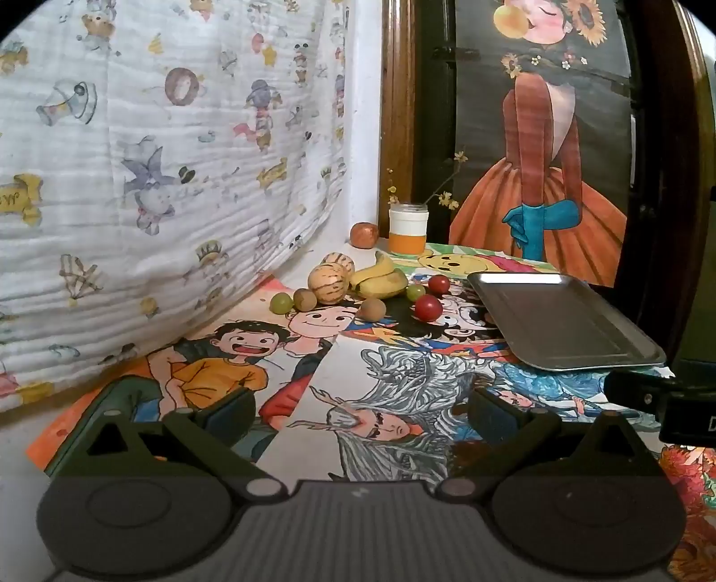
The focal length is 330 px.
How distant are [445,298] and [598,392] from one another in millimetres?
258

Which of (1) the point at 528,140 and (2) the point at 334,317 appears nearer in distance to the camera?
(2) the point at 334,317

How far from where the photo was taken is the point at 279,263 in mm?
432

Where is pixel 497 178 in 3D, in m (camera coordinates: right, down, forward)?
(0.401, -0.385, 0.862)

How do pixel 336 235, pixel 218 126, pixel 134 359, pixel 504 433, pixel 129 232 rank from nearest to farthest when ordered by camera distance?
pixel 504 433 < pixel 129 232 < pixel 134 359 < pixel 218 126 < pixel 336 235

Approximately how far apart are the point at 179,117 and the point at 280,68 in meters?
0.180

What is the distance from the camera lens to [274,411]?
217 mm

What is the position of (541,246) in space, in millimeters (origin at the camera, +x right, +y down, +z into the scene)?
(552, -197, 899)

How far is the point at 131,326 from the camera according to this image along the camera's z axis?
0.661ft

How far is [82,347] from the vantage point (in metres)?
0.161

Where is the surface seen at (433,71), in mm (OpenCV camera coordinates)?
(215, -710, 782)

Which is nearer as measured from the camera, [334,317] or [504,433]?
[504,433]

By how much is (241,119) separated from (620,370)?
46.0cm

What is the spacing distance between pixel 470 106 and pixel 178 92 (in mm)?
875

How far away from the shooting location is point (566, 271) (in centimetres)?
90.4

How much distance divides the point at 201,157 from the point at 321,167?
0.284m

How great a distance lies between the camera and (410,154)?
0.704 m

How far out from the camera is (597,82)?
0.649m

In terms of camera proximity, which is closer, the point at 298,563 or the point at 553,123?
the point at 298,563

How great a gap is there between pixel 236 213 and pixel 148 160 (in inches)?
4.88

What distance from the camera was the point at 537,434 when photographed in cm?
7.3

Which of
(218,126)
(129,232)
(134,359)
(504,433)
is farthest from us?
(218,126)

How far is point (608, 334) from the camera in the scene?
0.336 meters
